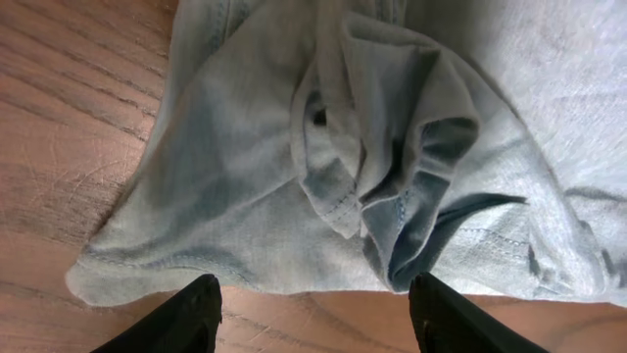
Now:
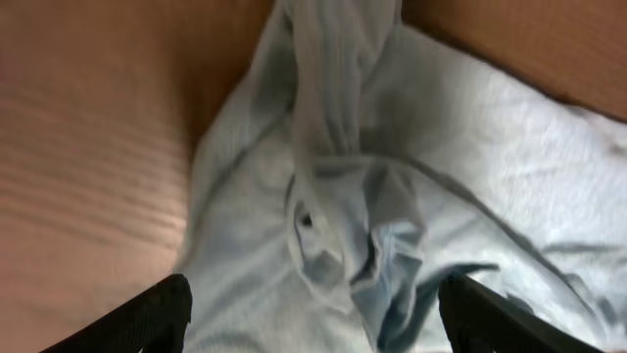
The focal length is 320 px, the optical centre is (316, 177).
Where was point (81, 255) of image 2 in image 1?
[7, 126]
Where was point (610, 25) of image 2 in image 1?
out of view
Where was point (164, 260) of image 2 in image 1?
[121, 147]
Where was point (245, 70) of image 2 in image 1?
out of view
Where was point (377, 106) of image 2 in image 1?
out of view
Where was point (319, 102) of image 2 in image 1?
out of view
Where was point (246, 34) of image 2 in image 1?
out of view
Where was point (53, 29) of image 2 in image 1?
out of view
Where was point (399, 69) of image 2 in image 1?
out of view
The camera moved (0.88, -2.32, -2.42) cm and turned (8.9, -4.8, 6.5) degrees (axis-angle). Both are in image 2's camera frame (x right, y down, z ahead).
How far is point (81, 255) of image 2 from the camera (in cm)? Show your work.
In image 1: (7, 126)
Lens distortion: small
Corrected for the turn = (7, 126) rotated by (-8.9, 4.8, -6.5) degrees = (55, 209)
Shift in y = 209 - 255 = -46 px
Pixels from centre = 209 - 177 = 32 px
Depth = (focal length * move down - pixels from centre * move ahead) / shift = (320 * (-2.32) - 32 * (-2.42)) / (-46) = (-742.4 - (-77.44)) / (-46) = -664.96 / (-46) = 14.5 cm
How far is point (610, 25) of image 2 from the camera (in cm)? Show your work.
In image 1: out of view, so can't triangulate
Depth ~ 15.8 cm
